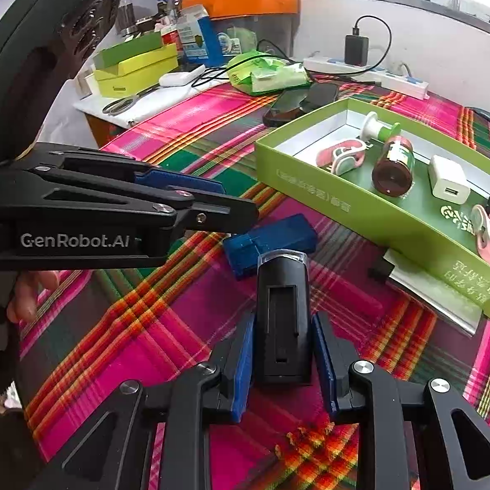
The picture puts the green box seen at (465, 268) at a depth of 11.6 centimetres.
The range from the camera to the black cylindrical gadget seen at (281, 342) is 10.4 centimetres.
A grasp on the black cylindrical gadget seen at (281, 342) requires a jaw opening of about 2.4 centimetres.
